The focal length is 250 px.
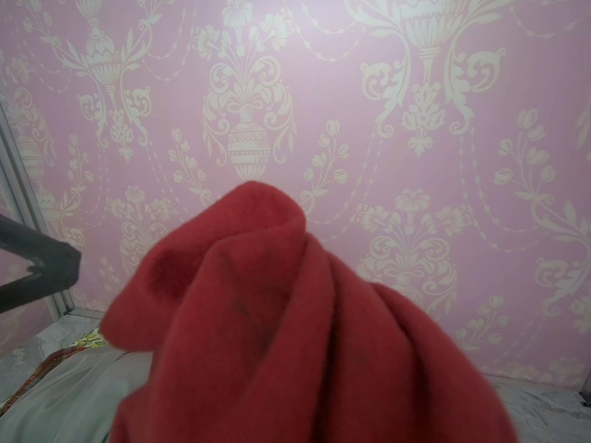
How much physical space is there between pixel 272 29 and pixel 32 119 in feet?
1.875

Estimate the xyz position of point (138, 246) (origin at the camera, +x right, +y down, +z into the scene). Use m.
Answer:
(-0.373, 0.056, 0.579)

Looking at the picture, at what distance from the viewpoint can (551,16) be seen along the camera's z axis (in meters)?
0.304

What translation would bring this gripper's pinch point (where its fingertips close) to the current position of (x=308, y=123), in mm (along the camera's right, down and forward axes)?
(25, -200, 311)

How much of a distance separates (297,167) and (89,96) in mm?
444

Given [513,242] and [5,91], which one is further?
[5,91]

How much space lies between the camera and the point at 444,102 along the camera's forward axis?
0.357 metres

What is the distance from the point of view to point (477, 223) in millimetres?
402

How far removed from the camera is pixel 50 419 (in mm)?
292

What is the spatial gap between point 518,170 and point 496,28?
0.180m

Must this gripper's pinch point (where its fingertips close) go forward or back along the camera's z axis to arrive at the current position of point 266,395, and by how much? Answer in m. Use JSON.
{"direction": "back", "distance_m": 0.027}

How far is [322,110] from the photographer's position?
1.297ft

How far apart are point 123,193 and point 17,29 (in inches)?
13.72

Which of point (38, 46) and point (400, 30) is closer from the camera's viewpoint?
point (400, 30)

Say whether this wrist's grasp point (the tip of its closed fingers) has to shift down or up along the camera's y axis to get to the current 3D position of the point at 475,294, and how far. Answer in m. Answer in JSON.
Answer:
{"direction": "down", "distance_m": 0.070}

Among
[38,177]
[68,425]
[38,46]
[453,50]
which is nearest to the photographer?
[68,425]

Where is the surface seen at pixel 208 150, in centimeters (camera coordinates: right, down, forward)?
(-16.4, -12.6, 46.2)

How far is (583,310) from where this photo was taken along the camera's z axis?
16.32 inches

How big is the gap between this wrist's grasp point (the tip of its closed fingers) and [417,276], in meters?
0.423

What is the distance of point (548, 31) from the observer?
309 millimetres

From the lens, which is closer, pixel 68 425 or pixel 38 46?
pixel 68 425

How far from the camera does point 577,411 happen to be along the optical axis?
0.411m

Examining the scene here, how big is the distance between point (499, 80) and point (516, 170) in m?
0.121

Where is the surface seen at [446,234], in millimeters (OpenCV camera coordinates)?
(248, 19, 418)

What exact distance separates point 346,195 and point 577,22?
33.4 centimetres

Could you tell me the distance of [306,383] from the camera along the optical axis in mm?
72

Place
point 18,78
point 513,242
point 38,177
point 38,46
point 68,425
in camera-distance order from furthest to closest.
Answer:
1. point 38,177
2. point 18,78
3. point 38,46
4. point 513,242
5. point 68,425
